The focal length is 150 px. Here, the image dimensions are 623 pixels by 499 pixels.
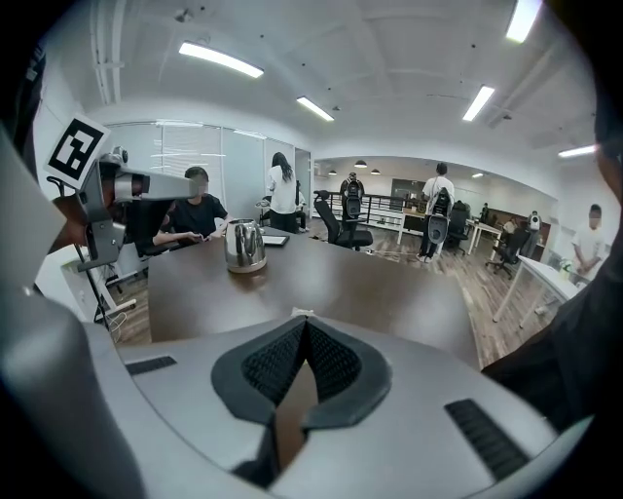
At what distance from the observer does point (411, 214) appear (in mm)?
2776

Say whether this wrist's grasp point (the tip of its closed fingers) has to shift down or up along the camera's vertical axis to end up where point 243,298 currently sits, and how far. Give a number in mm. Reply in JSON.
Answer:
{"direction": "down", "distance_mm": 93}

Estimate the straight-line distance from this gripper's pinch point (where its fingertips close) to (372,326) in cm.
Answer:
28.6

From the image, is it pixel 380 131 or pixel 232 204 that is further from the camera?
pixel 380 131

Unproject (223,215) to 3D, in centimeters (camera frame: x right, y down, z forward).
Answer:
(-80.0, -28.8, 125.3)

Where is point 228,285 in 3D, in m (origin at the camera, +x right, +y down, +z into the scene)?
(-0.259, 0.124, 0.431)

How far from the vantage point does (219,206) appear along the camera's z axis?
1.21m

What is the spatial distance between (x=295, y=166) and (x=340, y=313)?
15.465ft

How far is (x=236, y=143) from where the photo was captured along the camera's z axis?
8.275 feet

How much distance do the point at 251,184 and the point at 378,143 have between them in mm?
3633

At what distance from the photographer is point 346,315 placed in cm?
33.9

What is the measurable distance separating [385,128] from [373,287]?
4780 mm

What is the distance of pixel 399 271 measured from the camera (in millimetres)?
534

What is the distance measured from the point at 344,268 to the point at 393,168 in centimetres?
554.9

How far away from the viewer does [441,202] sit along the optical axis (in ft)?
6.08

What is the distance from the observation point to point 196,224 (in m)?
1.07

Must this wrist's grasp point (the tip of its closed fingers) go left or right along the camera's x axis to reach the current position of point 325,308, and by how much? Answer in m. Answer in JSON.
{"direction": "right", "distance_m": 0.051}

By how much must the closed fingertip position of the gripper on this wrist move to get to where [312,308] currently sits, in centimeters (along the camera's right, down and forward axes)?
(1.8, 10.7, 25.5)

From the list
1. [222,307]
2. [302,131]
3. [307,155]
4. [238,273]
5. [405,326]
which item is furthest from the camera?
[307,155]

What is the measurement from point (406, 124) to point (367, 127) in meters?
1.10

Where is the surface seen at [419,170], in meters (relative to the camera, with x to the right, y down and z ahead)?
(3.669, -2.546, 3.898)

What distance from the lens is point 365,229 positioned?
13.525ft

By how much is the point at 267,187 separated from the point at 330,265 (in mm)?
3481

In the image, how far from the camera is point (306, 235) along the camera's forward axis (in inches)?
135.92

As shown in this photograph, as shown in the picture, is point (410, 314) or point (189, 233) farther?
point (189, 233)

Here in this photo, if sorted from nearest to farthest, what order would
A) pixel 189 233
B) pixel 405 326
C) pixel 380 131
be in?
pixel 405 326 → pixel 189 233 → pixel 380 131

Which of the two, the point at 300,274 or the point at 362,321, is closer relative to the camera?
the point at 362,321
